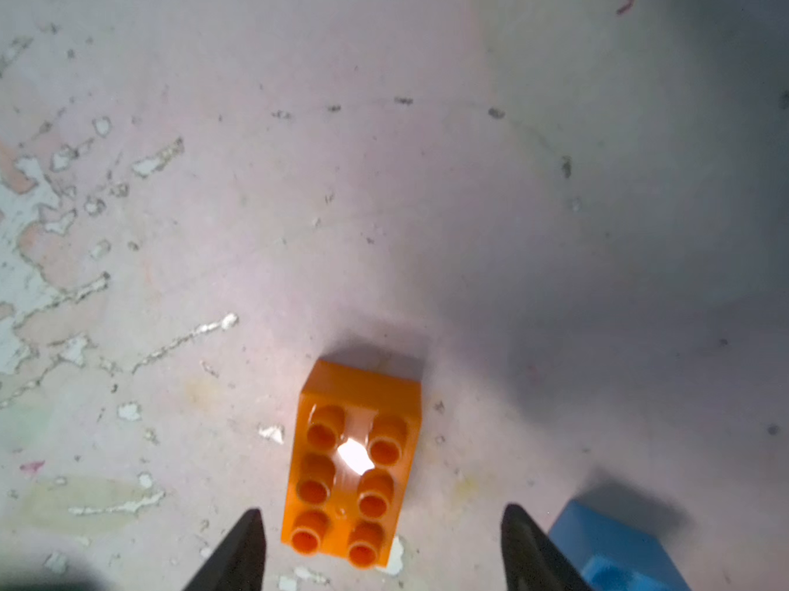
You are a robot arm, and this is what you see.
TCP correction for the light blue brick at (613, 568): 6.5 centimetres to the right and 2.2 centimetres down
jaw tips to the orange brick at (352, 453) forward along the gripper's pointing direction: 1.4 centimetres
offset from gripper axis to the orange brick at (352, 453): 0.6 centimetres to the left and 0.7 centimetres up
